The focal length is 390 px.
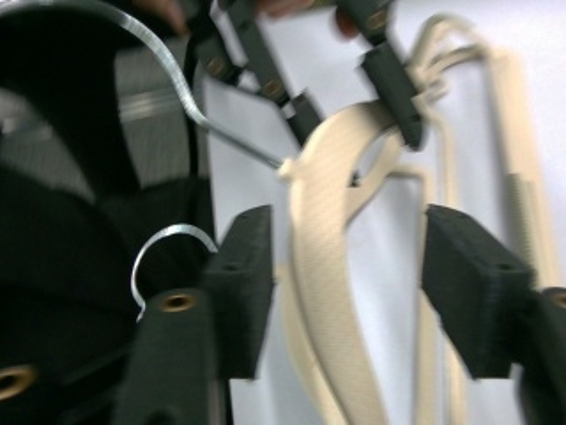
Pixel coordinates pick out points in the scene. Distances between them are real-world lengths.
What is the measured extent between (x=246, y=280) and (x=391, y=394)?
11.3cm

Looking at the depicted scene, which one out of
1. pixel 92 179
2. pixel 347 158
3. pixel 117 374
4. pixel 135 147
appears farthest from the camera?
pixel 135 147

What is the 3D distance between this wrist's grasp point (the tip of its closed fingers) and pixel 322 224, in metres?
0.014

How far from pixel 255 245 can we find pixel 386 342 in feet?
0.353

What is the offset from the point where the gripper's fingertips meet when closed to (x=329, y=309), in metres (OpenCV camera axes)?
(-0.004, 0.023, 0.007)

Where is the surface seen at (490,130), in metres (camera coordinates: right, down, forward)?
(0.131, -0.052, 0.232)

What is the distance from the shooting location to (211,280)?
73 mm

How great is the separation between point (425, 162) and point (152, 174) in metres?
0.968

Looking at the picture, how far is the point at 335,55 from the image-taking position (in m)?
0.301

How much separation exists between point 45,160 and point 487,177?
1.248 metres

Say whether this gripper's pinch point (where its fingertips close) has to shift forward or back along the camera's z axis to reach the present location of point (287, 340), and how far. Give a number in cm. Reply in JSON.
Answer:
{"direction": "forward", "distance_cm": 6.0}

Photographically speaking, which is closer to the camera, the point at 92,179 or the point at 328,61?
the point at 328,61

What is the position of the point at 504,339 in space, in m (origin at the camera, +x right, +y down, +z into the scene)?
(0.043, 0.024, 0.070)

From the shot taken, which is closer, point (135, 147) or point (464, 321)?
point (464, 321)

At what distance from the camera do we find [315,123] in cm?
14.7

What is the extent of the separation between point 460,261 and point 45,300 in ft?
0.716

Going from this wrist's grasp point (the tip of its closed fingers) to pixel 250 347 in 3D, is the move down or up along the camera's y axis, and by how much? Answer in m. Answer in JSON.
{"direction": "down", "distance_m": 0.020}

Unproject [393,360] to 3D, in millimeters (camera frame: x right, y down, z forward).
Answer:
(47, 63, 160)

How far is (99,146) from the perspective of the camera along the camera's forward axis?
45.6cm

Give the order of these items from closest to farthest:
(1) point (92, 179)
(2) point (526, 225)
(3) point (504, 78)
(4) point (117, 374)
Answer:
1. (4) point (117, 374)
2. (2) point (526, 225)
3. (3) point (504, 78)
4. (1) point (92, 179)

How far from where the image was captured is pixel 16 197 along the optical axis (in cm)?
24.6

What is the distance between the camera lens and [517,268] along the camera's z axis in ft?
0.221

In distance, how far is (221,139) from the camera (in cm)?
25.8

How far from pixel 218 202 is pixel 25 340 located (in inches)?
4.71

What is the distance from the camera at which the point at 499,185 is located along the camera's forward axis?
206 millimetres

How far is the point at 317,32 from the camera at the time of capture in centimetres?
32.5

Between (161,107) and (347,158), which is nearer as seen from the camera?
(347,158)
